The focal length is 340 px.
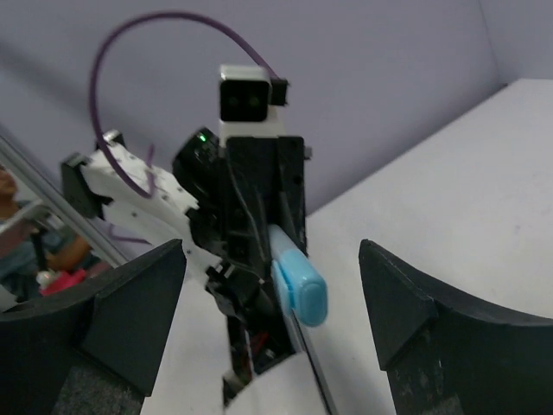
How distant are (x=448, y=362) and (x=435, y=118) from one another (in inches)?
34.39

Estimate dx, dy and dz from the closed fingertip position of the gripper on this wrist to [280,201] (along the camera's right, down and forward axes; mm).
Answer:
(3, -22, 98)

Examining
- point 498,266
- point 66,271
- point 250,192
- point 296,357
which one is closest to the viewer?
point 250,192

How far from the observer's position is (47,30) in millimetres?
610

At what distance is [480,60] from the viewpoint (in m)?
0.806

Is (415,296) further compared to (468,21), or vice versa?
(468,21)

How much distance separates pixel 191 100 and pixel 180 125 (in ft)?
0.188

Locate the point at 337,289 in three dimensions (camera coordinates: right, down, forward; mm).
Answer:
(88, 139, 562)

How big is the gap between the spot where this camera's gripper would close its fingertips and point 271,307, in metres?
0.437

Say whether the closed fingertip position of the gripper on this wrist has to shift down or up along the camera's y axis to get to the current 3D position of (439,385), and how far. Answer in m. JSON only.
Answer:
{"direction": "down", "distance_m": 0.019}

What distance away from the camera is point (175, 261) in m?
0.137

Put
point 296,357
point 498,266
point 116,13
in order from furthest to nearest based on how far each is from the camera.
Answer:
point 116,13 → point 296,357 → point 498,266

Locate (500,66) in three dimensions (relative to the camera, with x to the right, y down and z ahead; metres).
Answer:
(0.529, -0.339, 0.818)

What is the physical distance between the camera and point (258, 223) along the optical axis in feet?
0.760

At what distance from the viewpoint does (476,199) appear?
54.9cm

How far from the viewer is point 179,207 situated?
0.418 metres

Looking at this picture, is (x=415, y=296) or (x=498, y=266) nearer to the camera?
(x=415, y=296)

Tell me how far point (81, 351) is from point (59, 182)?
76.0 centimetres

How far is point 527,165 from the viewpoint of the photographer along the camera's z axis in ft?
1.791

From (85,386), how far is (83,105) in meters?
0.727

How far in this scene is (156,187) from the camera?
0.431 m

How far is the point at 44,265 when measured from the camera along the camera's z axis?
136.2 cm

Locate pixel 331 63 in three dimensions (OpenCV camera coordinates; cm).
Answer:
(10.3, -30.9, 73.8)

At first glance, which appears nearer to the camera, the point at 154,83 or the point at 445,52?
the point at 154,83

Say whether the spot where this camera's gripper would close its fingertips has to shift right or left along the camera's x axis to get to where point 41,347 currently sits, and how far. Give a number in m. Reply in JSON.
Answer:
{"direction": "left", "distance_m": 0.039}

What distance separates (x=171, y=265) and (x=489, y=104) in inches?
33.58
